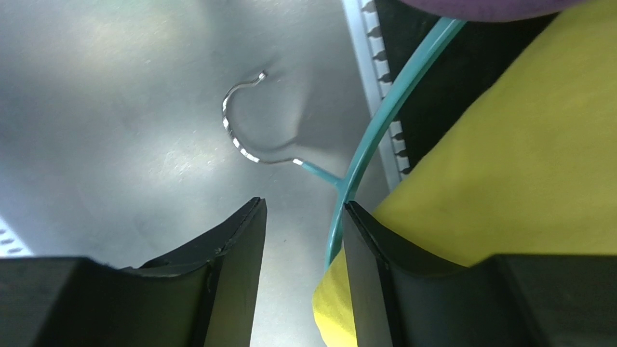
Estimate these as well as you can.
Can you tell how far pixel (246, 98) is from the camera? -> Around 0.174 meters.
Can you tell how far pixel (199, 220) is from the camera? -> Around 0.224 meters.
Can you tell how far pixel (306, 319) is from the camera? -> Around 0.247 meters.
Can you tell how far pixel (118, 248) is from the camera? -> Around 0.261 meters.
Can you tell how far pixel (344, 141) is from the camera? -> Around 0.172 meters.
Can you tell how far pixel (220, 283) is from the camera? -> Around 0.079 meters.
